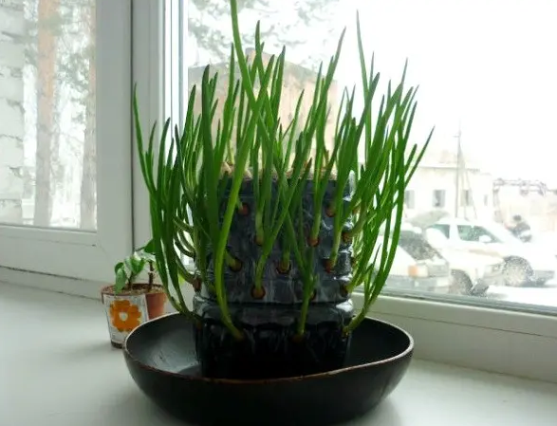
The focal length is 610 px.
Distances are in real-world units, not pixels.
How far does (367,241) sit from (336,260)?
46 millimetres

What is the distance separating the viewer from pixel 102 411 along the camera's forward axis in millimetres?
573

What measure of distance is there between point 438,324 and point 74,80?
0.84m

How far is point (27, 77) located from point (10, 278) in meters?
0.43

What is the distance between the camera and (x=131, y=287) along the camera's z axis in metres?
0.82

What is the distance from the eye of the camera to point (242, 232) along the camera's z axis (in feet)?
1.62

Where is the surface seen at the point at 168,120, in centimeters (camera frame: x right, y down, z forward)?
(-9, -8, 52)

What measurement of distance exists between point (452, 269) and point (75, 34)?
846 mm

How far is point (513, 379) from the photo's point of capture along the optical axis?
2.19ft

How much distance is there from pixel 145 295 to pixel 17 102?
0.75 metres

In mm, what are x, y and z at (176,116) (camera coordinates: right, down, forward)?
(-171, -162, 1025)

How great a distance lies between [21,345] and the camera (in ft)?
2.68

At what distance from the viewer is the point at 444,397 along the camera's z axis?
2.01 feet

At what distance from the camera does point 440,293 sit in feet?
2.49

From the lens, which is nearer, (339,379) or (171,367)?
(339,379)

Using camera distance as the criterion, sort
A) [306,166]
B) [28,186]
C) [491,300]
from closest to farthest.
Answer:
[306,166], [491,300], [28,186]

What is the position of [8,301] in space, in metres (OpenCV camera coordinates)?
(-0.49, 0.16, 1.12)

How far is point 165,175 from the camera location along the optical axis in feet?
1.74

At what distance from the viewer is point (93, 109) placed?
1.16 meters

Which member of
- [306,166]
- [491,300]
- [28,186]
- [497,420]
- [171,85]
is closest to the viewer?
[306,166]

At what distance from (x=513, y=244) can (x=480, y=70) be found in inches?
8.2

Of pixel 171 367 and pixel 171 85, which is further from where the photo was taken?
pixel 171 85

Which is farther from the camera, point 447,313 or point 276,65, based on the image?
point 447,313
